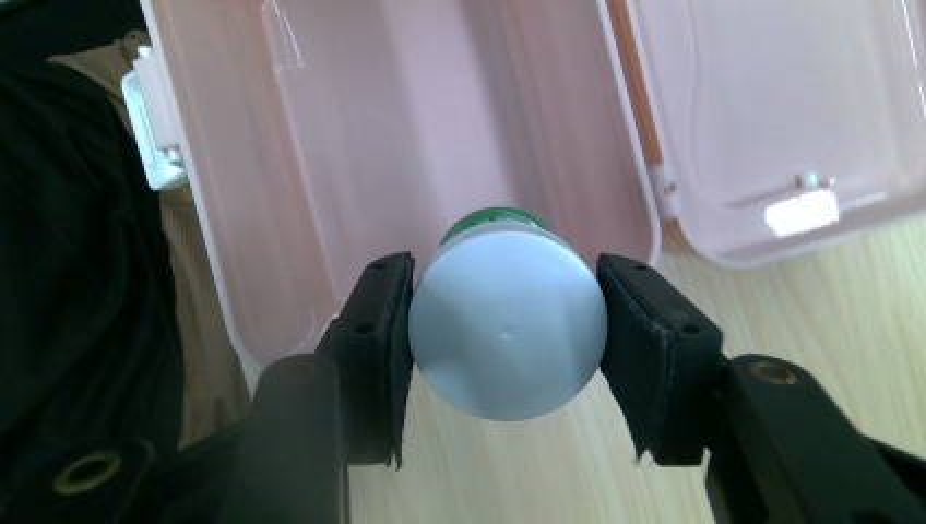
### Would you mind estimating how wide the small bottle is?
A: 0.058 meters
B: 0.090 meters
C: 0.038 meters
C

